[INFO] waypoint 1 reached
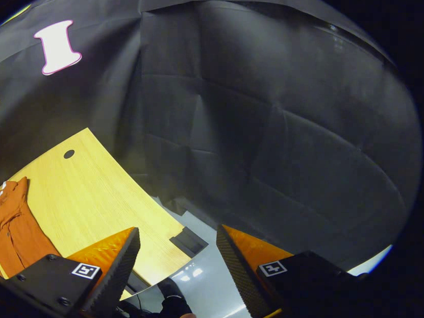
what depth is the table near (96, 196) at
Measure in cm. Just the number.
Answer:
38.3
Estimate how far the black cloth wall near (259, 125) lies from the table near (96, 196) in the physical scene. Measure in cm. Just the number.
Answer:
59.0
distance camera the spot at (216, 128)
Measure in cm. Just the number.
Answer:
66.3
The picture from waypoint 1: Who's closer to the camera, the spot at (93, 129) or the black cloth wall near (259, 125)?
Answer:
black cloth wall near (259, 125)
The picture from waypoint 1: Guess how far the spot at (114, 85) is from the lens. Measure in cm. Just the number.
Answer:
62.6
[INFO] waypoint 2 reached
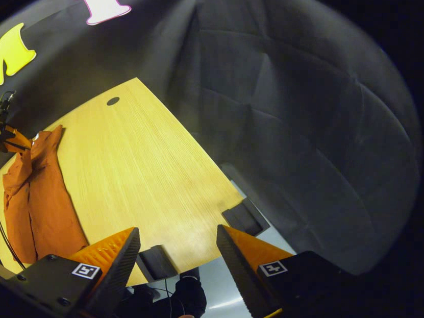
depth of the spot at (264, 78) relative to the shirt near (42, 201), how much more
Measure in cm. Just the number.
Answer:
28.4
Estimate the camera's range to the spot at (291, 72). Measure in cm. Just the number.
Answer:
44.5
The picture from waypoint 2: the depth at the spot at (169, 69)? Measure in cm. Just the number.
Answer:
68.6
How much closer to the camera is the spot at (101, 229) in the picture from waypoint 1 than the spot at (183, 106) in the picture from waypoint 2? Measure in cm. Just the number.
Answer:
62.8
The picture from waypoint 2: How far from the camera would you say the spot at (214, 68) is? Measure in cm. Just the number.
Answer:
67.4
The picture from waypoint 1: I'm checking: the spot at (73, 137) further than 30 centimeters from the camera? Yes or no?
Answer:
Yes
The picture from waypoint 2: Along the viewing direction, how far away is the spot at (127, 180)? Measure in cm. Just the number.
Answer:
32.3
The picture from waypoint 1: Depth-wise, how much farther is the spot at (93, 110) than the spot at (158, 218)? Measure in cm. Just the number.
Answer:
24.6
